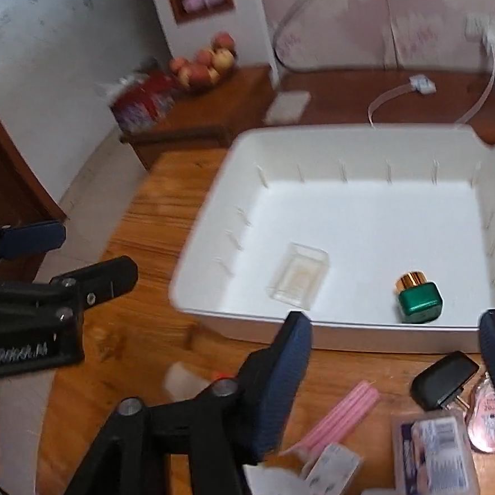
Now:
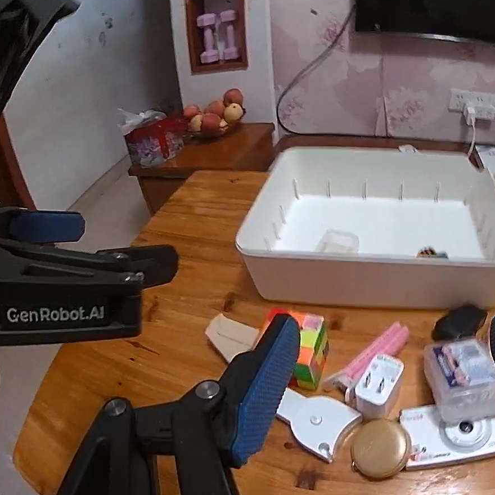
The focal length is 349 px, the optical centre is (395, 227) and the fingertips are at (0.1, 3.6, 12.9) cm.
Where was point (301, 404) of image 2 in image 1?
[260, 474]
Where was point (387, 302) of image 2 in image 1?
[359, 349]
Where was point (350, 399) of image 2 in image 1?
[307, 476]
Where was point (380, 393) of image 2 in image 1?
[330, 492]
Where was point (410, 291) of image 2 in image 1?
[384, 342]
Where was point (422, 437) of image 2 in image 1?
out of view
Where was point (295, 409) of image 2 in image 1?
[255, 479]
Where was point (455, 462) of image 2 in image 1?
out of view
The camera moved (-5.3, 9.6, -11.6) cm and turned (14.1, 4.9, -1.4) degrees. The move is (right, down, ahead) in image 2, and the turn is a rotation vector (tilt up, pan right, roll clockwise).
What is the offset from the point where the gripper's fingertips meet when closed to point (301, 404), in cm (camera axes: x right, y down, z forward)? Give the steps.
Same point in image 1: (260, 474)
Lens distortion: too large to triangulate
Depth: about 27.2 cm
Right of the camera: about -8.3 cm
Down from the camera: about 15.6 cm
From the fingertips = (right, down, depth) - fingertips = (-8.3, 15.6, 27.2) - (0.1, 3.6, 12.9) = (-8.4, 12.0, 14.3) cm
Between the fingers? no
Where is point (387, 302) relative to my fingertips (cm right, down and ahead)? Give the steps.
Same point in image 1: (359, 349)
Lens distortion: small
Without the rotation = (359, 349) rotated by (-14.1, -4.9, 1.4) degrees = (317, 458)
Shift in y = 458 - 302 = 156 px
Pixels from centre = 458 - 227 = 231 px
Depth = (focal length * move down - pixels from centre * move ahead) / shift = (349 * 9.6 - 231 * (-11.6)) / 156 = (3350.4 - (-2679.6)) / 156 = 6030 / 156 = 38.7 cm
Right of the camera: about -1.0 cm
Down from the camera: about 8.5 cm
From the fingertips = (right, down, depth) - fingertips = (-1.0, 8.5, 38.7) - (0.1, 3.6, 12.9) = (-1.1, 4.9, 25.8) cm
Between the fingers? no
